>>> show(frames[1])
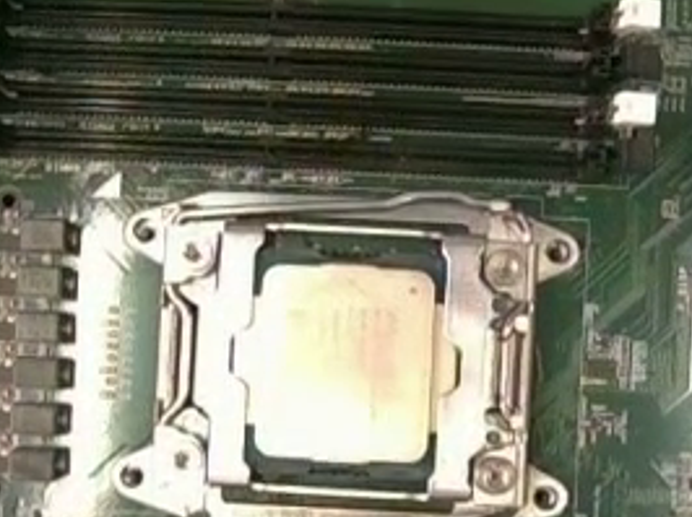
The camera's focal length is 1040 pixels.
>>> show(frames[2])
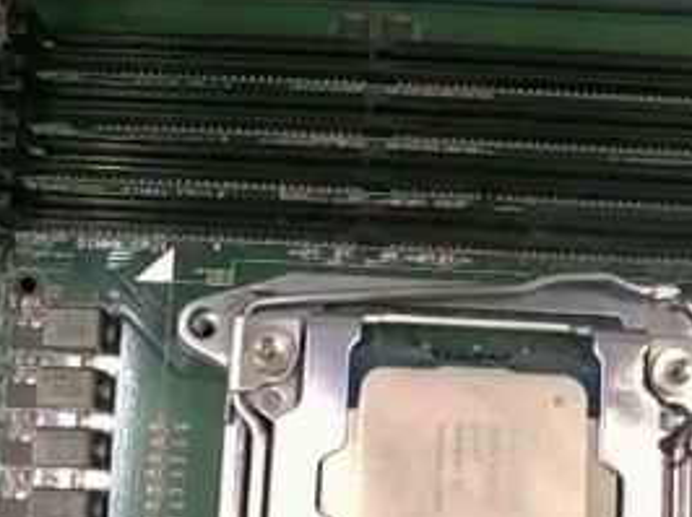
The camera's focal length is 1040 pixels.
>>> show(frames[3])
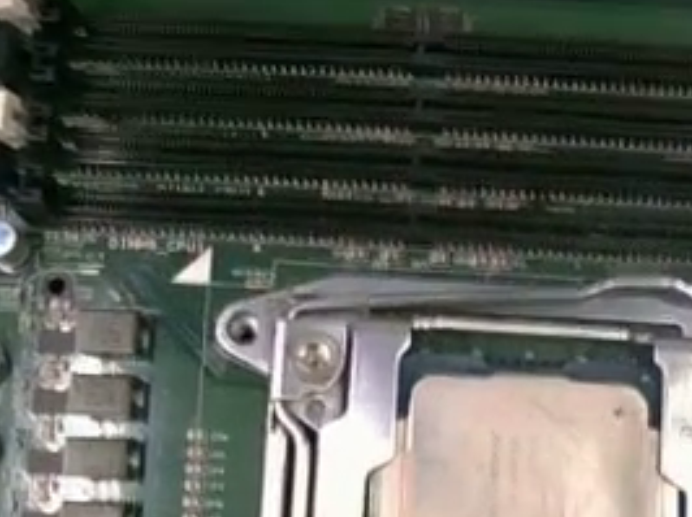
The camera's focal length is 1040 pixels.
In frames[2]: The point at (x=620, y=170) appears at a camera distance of 186 mm.
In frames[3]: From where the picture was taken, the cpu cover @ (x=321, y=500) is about 161 mm away.
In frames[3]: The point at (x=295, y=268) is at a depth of 176 mm.
